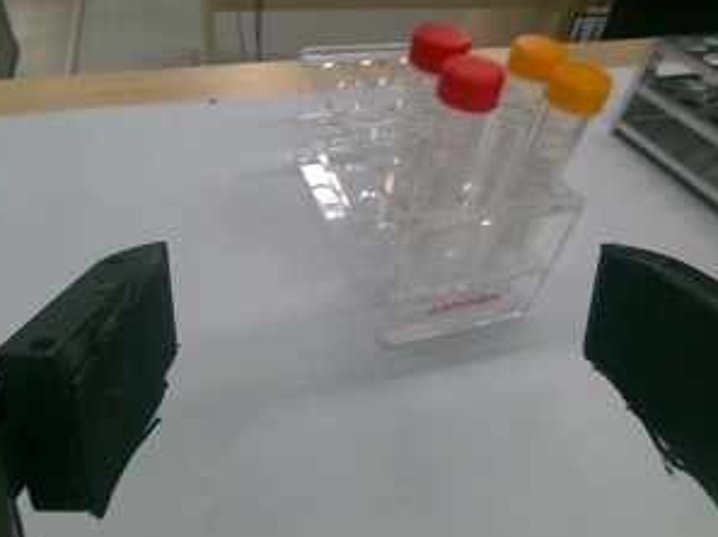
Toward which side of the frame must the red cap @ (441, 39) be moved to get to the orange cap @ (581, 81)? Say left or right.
right
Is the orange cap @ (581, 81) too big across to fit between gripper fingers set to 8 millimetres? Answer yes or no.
yes
